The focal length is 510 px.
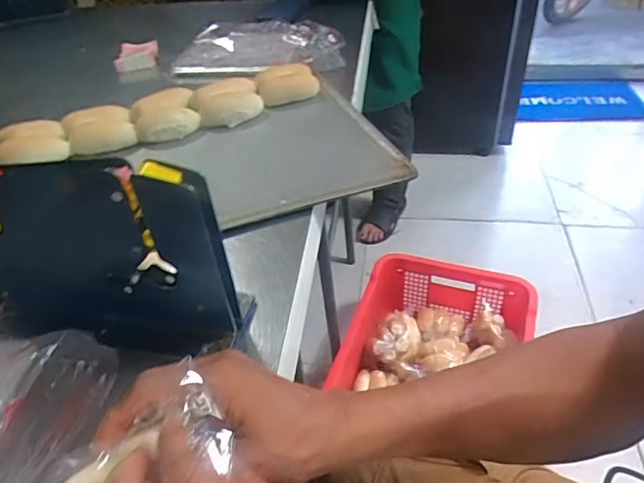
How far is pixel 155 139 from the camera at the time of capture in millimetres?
627

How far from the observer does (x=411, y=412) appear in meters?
0.319

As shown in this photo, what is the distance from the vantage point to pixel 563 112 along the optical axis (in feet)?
6.461

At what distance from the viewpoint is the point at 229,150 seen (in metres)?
0.660

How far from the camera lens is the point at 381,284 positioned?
122.2cm

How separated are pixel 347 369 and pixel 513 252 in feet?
2.476

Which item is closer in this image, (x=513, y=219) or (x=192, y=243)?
(x=192, y=243)

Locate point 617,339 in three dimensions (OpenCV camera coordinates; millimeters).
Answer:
(199, 66, 346)

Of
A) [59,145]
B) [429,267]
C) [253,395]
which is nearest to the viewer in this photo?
[253,395]

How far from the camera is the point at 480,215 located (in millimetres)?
1565

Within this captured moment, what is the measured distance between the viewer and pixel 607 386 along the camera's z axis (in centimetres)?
32.8

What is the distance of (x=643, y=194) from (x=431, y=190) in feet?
2.716

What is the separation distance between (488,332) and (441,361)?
0.155 meters

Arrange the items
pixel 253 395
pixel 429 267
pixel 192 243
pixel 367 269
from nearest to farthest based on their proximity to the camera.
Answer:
pixel 253 395 < pixel 192 243 < pixel 429 267 < pixel 367 269

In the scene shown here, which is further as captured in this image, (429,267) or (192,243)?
(429,267)

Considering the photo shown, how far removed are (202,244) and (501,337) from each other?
0.957 meters

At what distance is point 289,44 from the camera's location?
817 mm

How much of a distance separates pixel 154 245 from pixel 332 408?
162 millimetres

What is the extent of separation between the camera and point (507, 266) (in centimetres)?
159.1

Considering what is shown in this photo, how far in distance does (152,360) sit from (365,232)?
3.837ft

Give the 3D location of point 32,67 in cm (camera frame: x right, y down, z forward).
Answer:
(-65.0, -39.0, 111.9)

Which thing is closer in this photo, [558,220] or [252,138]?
[252,138]

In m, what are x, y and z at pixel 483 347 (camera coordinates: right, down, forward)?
(0.352, 0.230, 1.115)
